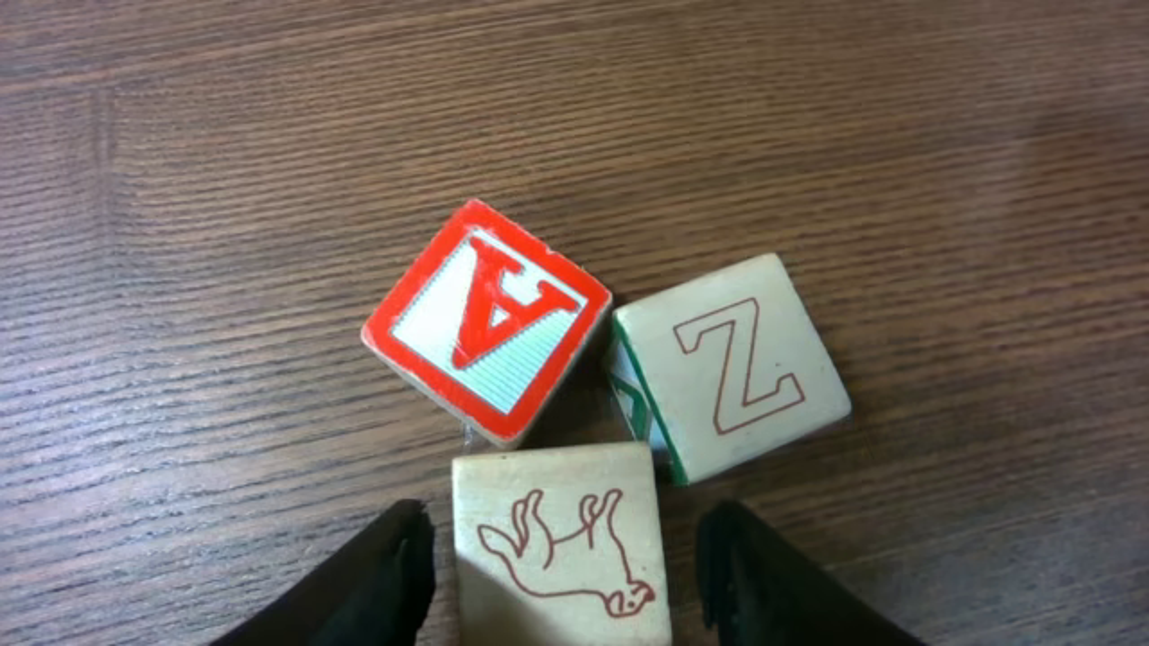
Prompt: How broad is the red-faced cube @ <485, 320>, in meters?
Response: I'd put it at 0.030 meters.

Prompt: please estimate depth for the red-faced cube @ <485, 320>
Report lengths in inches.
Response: I'd estimate 3.6 inches.

